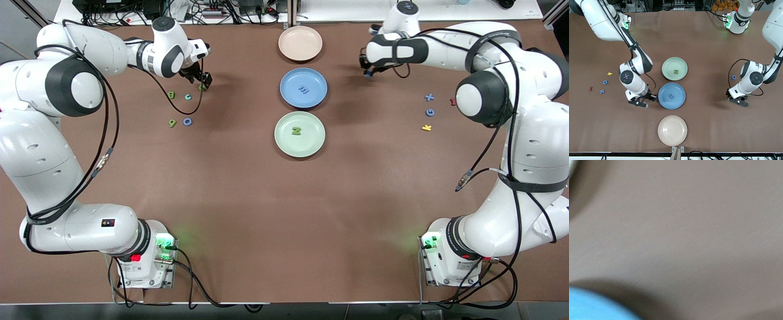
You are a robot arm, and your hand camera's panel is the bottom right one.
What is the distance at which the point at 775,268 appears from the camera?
19.5cm

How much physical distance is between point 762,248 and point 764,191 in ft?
0.126

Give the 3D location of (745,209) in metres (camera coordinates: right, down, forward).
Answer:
(0.047, -0.021, 0.202)

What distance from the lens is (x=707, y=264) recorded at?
0.210 metres

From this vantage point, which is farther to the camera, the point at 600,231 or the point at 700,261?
the point at 600,231

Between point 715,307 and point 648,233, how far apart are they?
72mm

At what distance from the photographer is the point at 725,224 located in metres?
0.206

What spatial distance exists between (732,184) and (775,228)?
4.2cm

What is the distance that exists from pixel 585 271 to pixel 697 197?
10.3 centimetres

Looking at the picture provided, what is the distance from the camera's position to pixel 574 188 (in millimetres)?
241

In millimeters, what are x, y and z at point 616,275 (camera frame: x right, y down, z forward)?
(-43, 27, 231)

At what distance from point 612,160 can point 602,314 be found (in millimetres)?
113

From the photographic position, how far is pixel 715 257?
0.682 ft

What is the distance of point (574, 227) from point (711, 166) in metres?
0.113

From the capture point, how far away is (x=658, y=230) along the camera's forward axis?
0.724 feet

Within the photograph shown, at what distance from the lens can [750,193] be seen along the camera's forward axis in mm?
200

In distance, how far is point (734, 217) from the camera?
0.204m

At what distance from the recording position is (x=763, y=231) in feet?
0.648

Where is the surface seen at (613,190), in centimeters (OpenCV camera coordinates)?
(-4.5, -3.6, 23.1)
